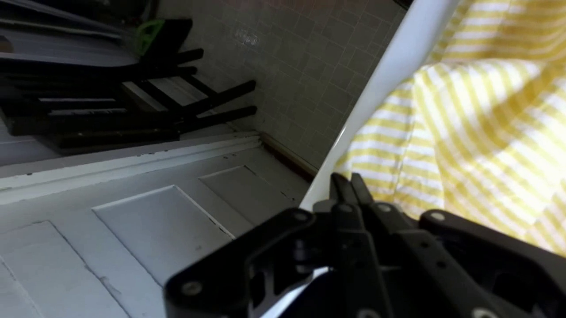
does the spot at x=170, y=264 exceed 200 cm in distance from the camera
No.
Give the depth of the spot at x=341, y=167 relative to the camera.
22.9 cm.
Note to self: check how much farther the spot at x=135, y=292 is from the camera than the spot at x=475, y=292.
54.6 cm.
Which one's further back, the spot at x=180, y=185 or the spot at x=269, y=274?
The spot at x=180, y=185.
